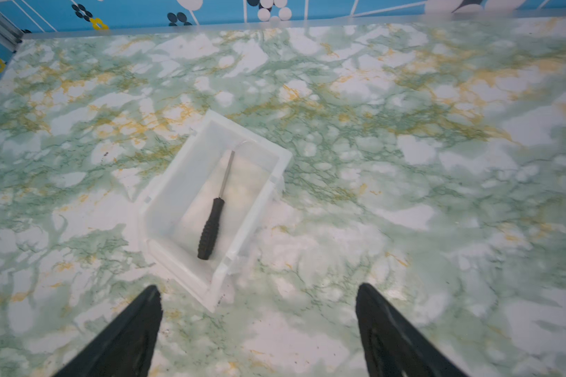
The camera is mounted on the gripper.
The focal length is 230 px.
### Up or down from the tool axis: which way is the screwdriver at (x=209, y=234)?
down

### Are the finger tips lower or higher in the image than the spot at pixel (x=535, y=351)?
higher

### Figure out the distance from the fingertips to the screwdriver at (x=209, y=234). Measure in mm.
212

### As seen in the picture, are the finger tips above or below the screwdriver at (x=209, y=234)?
below

